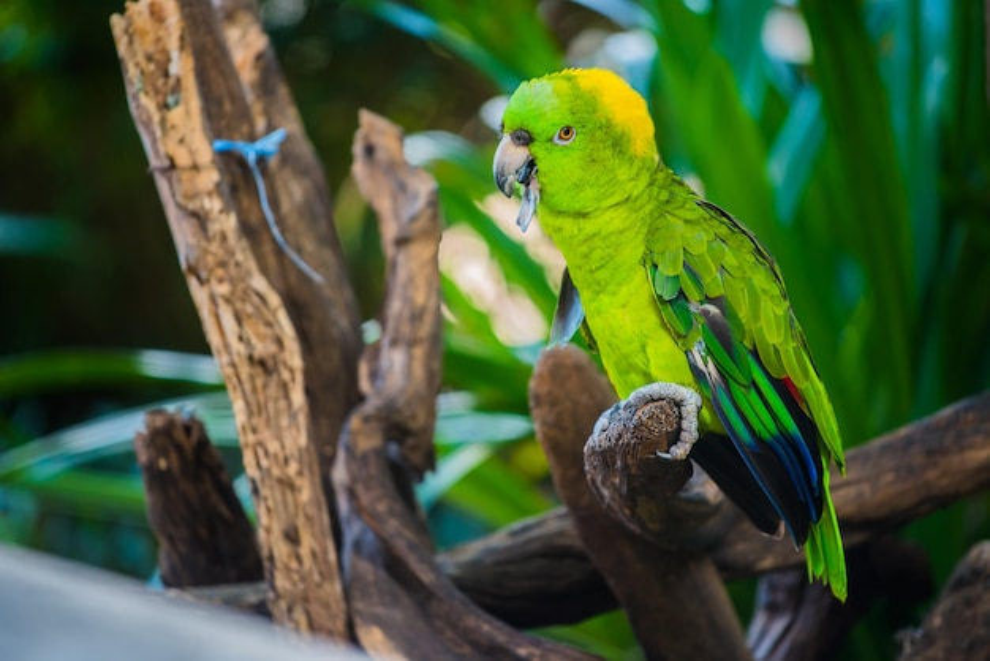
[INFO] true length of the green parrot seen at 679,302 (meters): 0.333
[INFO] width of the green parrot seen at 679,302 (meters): 0.107
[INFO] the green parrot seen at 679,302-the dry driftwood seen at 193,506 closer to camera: green parrot
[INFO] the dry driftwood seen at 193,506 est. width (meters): 0.065
